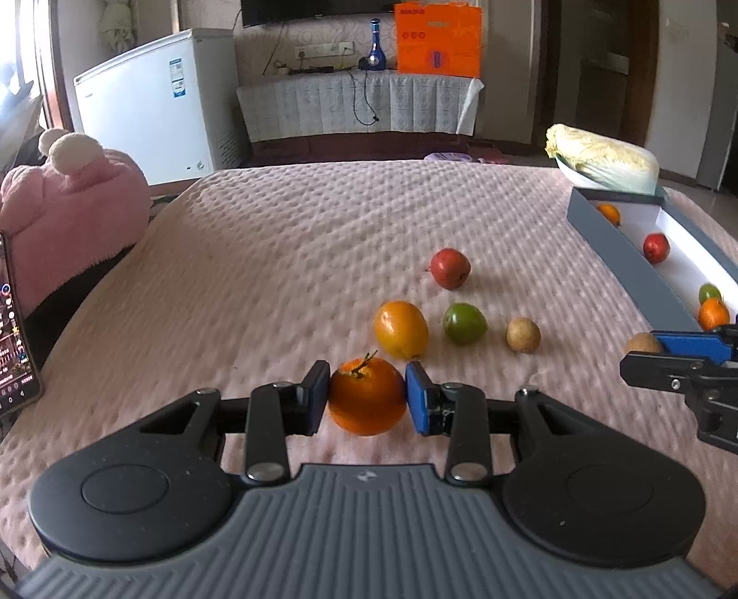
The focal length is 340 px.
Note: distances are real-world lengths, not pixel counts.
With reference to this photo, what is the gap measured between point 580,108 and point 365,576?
3.895 metres

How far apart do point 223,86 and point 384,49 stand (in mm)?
932

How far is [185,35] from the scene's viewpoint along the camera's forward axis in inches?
42.52

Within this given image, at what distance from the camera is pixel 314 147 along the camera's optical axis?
1.702 metres

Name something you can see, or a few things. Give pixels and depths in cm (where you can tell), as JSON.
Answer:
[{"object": "yellow-orange fruit", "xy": [401, 329], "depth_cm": 20.6}, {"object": "green fruit", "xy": [463, 323], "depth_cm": 21.6}, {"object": "lit phone", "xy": [14, 331]}, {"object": "pink plush toy", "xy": [69, 202]}, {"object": "white freezer", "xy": [157, 96], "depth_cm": 126.0}, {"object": "stem", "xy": [357, 370], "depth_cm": 14.7}]

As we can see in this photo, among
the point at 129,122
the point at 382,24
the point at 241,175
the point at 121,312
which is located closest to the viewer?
the point at 121,312

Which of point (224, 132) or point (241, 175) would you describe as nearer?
point (241, 175)

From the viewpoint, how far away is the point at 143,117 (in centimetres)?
132.1

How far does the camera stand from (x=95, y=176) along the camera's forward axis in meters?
0.258

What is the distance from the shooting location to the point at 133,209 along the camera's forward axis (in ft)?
0.995

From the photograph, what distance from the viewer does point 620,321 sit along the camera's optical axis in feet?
0.755

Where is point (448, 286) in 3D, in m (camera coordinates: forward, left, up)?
(0.265, -0.063, 0.001)

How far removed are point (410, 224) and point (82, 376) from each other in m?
0.342

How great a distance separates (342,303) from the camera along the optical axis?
0.261 metres

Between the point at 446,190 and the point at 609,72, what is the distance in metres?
3.175

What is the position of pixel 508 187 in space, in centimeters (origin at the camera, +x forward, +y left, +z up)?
(42.8, -19.0, 13.8)

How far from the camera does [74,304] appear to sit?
243mm

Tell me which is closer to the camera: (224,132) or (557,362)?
(557,362)
